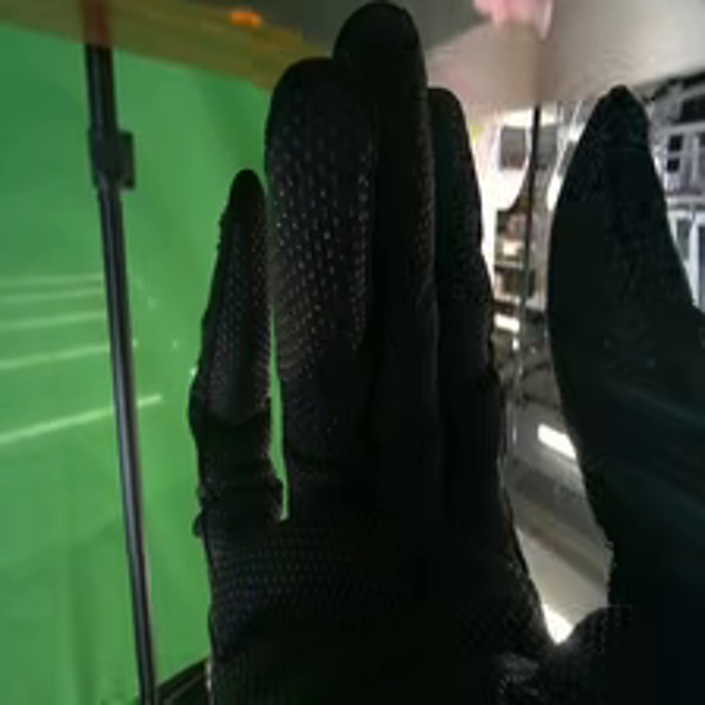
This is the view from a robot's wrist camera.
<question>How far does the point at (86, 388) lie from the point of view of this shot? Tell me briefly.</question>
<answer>102.8cm.</answer>
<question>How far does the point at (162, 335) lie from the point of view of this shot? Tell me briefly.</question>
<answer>110.5cm.</answer>
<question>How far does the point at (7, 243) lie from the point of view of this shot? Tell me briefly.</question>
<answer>89.9cm.</answer>
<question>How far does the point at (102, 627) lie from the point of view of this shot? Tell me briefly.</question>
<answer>112.0cm.</answer>
